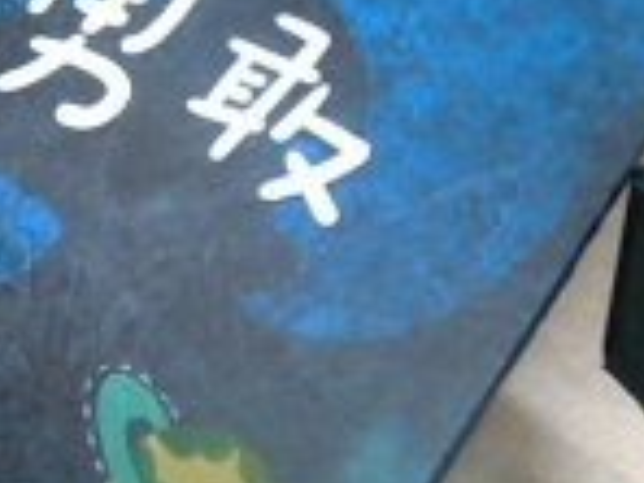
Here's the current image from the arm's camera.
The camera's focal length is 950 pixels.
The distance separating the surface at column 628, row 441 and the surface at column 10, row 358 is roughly 0.089 m.
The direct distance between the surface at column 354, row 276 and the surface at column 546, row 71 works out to 0.032 m.
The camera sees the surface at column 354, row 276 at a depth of 0.094 m.
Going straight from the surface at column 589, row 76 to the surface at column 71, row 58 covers 0.057 m.
